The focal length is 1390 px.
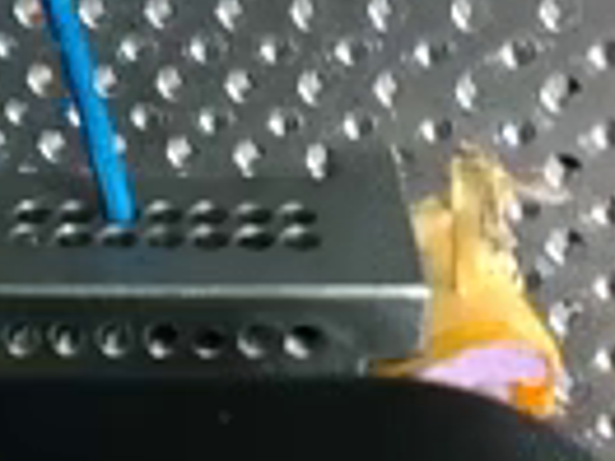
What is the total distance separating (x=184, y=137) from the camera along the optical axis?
375 mm

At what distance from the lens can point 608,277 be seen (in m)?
0.353

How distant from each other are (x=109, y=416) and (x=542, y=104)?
0.263 metres

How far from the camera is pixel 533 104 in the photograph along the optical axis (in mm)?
337

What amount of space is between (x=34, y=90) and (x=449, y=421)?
0.311 metres

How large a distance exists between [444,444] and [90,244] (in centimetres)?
4.3

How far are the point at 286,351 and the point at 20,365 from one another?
0.022 meters

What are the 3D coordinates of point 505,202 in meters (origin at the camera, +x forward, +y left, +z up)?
(0.348, -0.048, 0.007)

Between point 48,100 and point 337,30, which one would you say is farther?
point 48,100

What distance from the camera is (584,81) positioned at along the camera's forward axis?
1.084 feet

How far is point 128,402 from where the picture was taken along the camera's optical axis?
0.088 meters

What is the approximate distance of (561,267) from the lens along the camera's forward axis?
0.355 m

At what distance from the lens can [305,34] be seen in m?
0.349

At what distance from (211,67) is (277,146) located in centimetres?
2.7

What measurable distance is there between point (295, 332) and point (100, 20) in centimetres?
26.3

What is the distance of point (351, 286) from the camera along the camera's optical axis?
4.47 inches

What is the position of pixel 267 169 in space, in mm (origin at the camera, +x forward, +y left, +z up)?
(371, 10, 16)

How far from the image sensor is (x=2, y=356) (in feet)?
0.378

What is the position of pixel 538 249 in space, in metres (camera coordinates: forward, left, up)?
(0.355, -0.057, -0.004)
